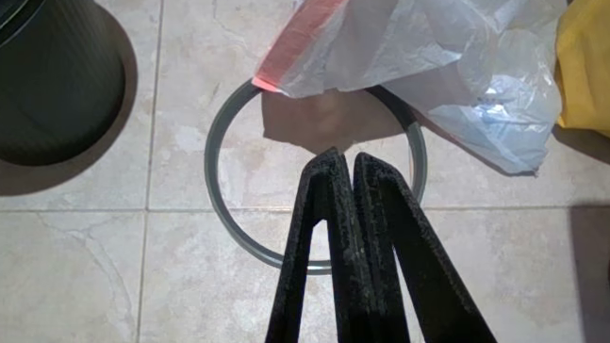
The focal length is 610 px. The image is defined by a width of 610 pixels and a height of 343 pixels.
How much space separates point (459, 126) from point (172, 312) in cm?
37.9

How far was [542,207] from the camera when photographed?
2.268 feet

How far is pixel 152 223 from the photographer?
0.693 metres

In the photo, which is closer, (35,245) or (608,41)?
(608,41)

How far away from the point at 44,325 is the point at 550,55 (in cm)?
63.8

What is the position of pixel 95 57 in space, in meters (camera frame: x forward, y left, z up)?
(0.639, 0.219, 0.118)

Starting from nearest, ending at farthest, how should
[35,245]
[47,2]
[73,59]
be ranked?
[47,2] < [73,59] < [35,245]

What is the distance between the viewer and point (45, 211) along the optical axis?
2.293 feet

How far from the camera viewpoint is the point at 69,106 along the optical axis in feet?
2.080

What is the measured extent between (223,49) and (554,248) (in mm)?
456

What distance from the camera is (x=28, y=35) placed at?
51.0cm

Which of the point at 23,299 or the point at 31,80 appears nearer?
the point at 31,80

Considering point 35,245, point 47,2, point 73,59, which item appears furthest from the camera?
point 35,245

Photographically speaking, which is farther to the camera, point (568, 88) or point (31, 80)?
point (568, 88)

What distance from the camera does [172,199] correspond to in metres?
0.701

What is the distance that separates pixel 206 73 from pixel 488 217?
1.234 ft

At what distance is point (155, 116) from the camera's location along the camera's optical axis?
2.404 ft

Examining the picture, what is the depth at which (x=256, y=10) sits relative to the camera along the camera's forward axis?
0.776 meters

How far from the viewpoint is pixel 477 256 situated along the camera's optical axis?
26.57 inches

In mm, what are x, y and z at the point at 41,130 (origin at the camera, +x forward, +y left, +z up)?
(640, 277, 42)

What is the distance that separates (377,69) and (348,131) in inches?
6.56

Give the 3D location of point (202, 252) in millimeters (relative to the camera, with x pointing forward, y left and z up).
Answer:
(681, 116, -91)

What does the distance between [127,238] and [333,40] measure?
351mm
